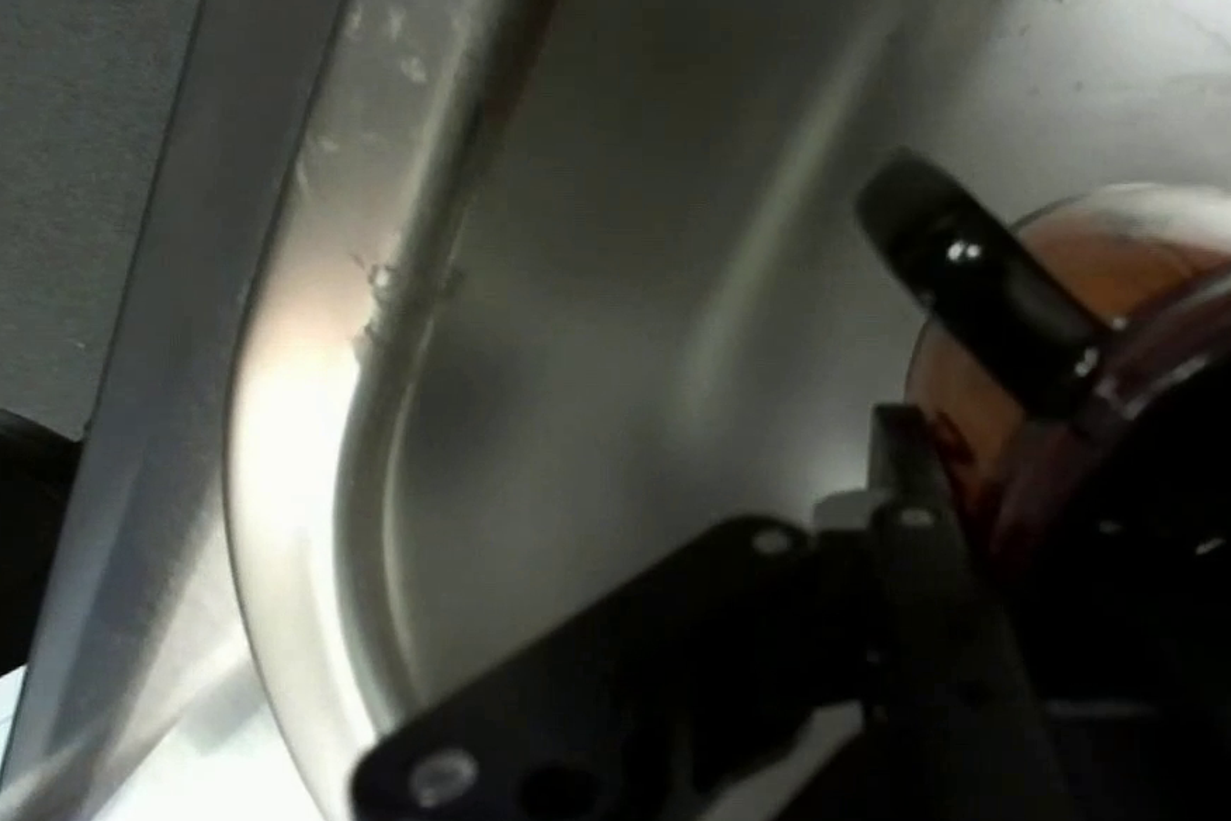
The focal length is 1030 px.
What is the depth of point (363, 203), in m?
0.18
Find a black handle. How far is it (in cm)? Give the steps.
Position in the image: (985, 283)
Opposite edges: (943, 325), (1021, 245)
Apparent span = √((1021 - 943)² + (325 - 245)²) = 112 px
Real span ≈ 1.5 cm
Distance = focal length × real span / apparent span = 1030 × 1.5 / 112 = 13.8 cm
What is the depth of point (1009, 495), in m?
0.14
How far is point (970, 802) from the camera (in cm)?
7.5
